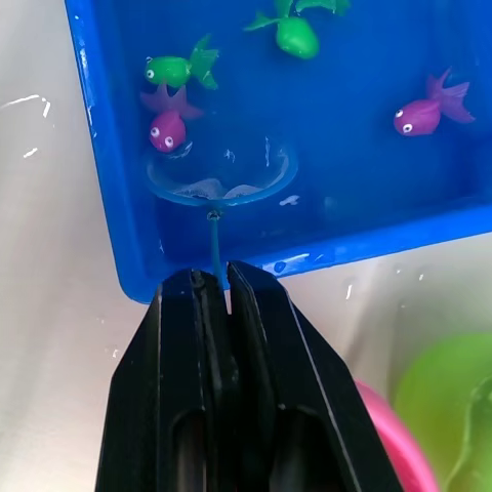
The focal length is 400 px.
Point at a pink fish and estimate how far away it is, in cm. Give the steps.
Pixel: (165, 128)
Opposite edges: (158, 87), (183, 142)
Span in the image = √((183 − 158)² + (142 − 87)²) = 60 px
Real span ≈ 3.0 cm
Depth = focal length × real span / span in the image = 400 × 3.0 / 60 = 20.0 cm
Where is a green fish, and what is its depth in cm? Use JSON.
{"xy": [179, 69], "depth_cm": 19.5}
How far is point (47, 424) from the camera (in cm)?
23.8
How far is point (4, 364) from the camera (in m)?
0.24
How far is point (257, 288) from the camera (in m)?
0.07
